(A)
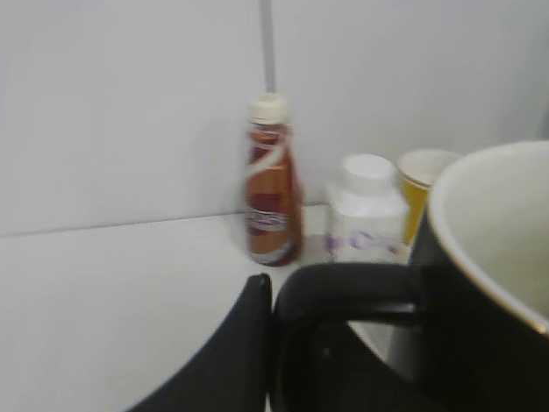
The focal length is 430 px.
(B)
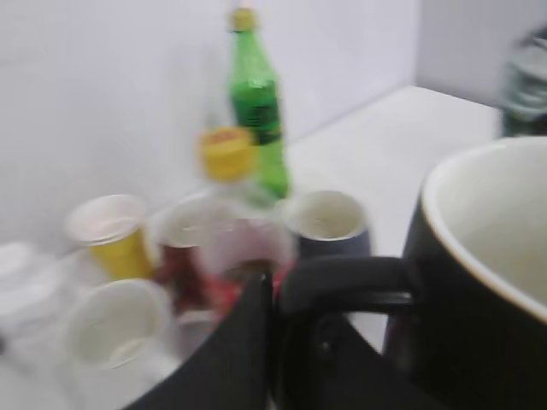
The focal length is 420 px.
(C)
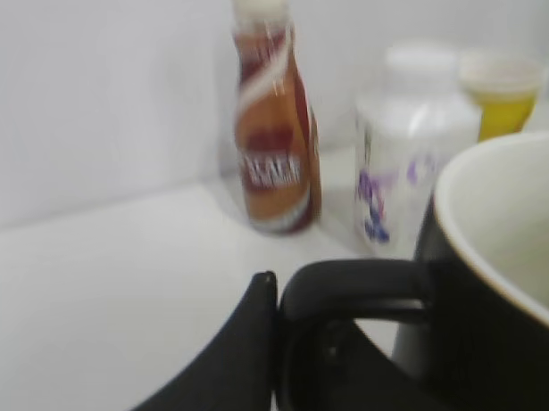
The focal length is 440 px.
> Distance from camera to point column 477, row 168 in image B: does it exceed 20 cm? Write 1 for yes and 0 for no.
0
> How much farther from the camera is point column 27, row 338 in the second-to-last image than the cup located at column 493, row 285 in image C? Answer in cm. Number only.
27.2
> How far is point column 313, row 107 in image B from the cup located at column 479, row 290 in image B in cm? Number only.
64.8
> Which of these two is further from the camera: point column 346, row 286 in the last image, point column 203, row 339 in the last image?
point column 203, row 339 in the last image
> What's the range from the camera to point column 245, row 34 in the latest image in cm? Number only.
24.5
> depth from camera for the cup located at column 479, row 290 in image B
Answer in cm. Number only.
7.0
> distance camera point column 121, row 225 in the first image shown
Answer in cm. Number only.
48.6
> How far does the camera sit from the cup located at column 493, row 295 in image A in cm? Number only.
7.0
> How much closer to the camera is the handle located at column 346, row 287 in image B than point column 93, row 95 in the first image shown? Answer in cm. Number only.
32.8
